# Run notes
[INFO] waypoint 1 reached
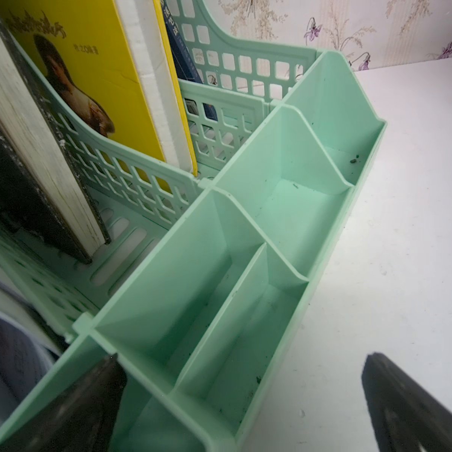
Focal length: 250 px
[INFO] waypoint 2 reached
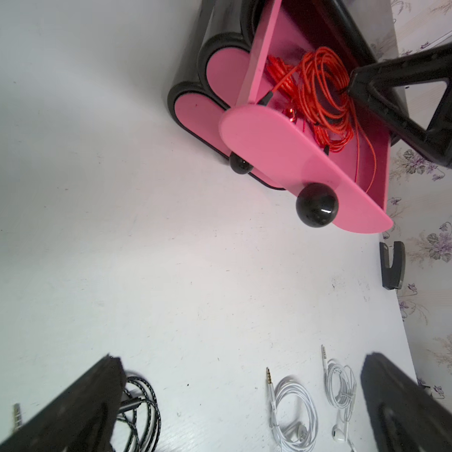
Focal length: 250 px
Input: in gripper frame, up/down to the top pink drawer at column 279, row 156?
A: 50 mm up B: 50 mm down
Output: A
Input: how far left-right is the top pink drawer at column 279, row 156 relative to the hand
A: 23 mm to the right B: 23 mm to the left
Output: A
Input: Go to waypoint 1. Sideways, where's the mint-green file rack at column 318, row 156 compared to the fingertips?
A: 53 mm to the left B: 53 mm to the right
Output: B
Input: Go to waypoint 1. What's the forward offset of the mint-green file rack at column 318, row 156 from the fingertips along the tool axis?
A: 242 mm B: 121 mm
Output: B
